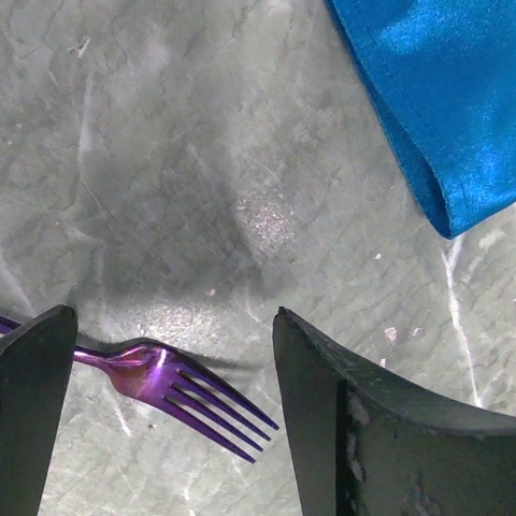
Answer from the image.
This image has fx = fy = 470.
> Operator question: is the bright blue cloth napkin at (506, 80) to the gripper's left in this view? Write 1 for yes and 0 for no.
0
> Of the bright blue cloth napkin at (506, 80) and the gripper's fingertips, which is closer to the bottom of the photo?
The gripper's fingertips
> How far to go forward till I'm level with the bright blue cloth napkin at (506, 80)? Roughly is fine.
Approximately 5cm
